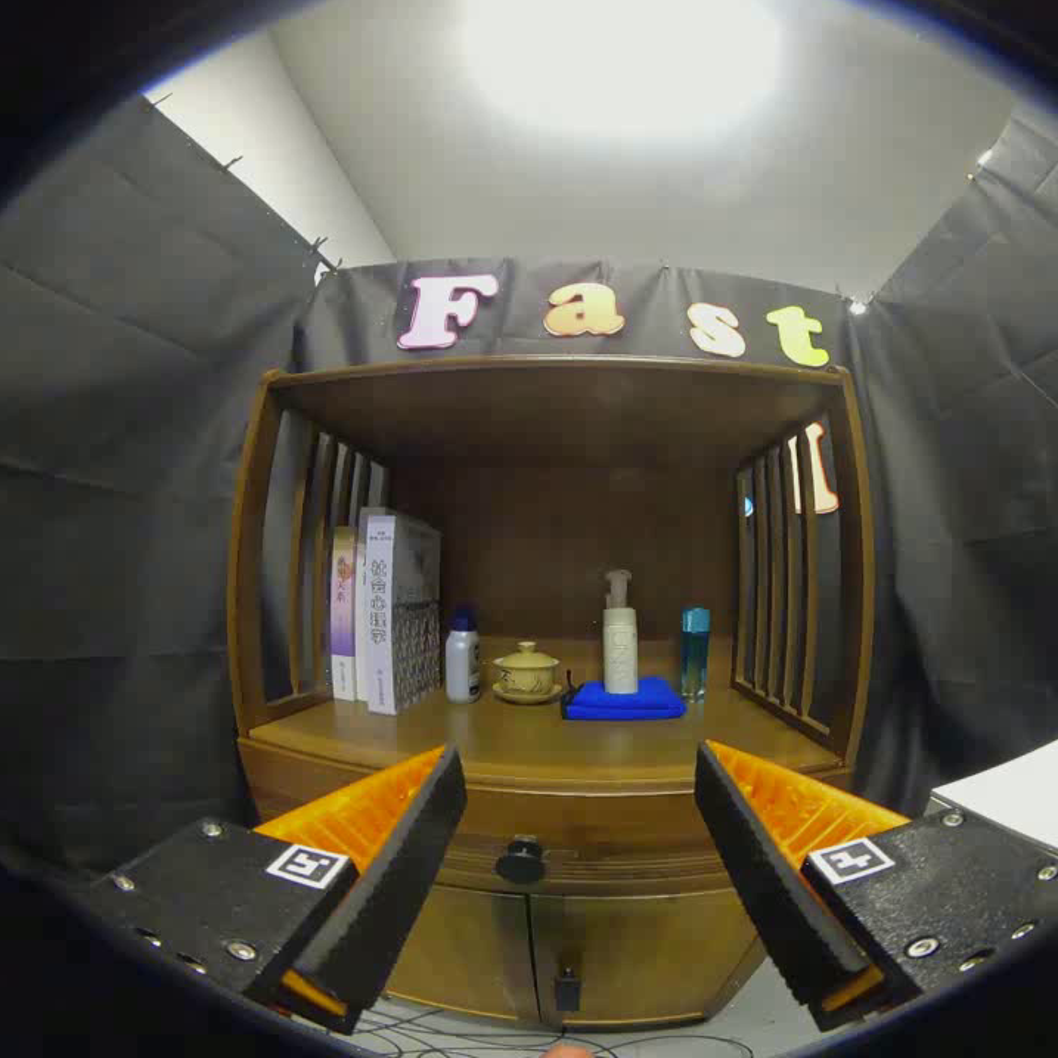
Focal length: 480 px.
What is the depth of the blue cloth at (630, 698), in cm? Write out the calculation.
Real size ≈ 11.9 cm
Edges: (574, 698), (679, 698)
Size in pixels = 679 - 574 = 105 px
Depth = focal length × real size / size in pixels = 480 × 11.9 / 105 = 54.4 cm
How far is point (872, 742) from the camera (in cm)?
106.6
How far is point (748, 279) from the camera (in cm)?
141.8
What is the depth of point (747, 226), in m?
1.929
